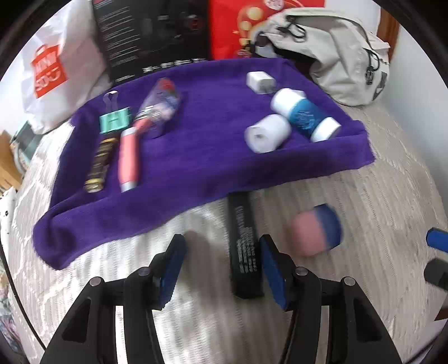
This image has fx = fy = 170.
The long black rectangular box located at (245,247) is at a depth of 4.2 in.
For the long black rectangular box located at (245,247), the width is 0.8 in.
